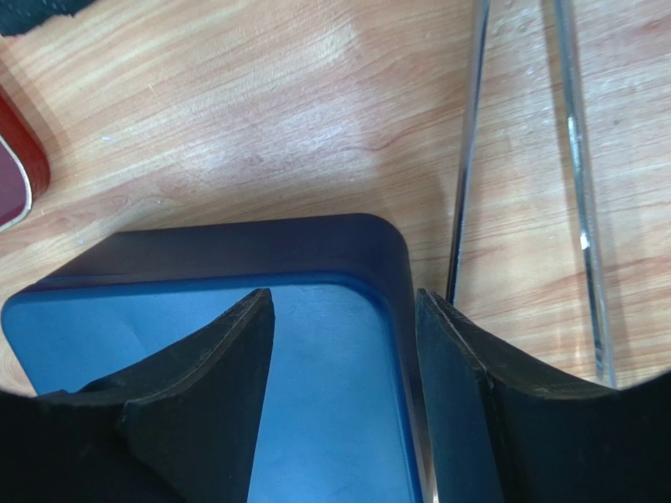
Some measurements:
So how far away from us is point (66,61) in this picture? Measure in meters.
approx. 0.216 metres
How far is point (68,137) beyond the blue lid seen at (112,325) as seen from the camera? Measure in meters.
approx. 0.040 metres
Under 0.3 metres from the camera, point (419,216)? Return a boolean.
true
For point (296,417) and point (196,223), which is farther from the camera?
point (196,223)
